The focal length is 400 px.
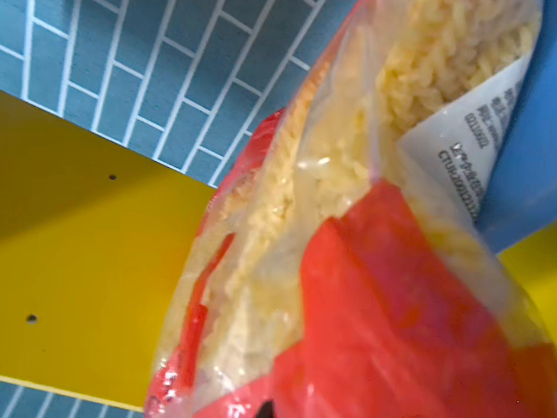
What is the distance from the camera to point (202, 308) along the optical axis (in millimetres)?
194

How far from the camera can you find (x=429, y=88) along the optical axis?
10.9 cm

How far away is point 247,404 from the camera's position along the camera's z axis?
0.122m

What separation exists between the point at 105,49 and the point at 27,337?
0.300 meters

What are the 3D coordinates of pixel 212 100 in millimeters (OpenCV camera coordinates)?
(-75, -124, 502)

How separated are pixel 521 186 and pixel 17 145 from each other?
1.273 ft

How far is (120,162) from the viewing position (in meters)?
0.406

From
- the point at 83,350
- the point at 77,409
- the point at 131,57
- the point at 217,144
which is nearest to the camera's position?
the point at 83,350

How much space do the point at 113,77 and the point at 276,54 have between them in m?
0.201

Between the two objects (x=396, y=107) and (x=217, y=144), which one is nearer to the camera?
(x=396, y=107)

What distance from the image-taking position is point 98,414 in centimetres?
71.4

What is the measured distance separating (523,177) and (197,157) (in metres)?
0.509

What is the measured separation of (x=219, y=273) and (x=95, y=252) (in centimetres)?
20.2

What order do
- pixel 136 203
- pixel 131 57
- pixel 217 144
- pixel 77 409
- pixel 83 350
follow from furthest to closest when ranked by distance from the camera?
1. pixel 77 409
2. pixel 217 144
3. pixel 131 57
4. pixel 136 203
5. pixel 83 350

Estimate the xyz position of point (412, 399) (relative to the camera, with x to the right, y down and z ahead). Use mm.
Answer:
(22, 28, 64)

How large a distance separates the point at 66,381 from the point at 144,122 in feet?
1.070

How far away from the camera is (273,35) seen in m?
0.423

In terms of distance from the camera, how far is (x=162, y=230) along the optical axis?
39.0 cm

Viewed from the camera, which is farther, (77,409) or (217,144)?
(77,409)

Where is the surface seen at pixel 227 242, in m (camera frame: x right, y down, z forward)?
(-0.024, 0.016, 0.220)

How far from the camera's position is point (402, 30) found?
11.1 cm

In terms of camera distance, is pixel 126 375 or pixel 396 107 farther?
pixel 126 375

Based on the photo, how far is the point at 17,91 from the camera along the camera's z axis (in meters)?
0.549
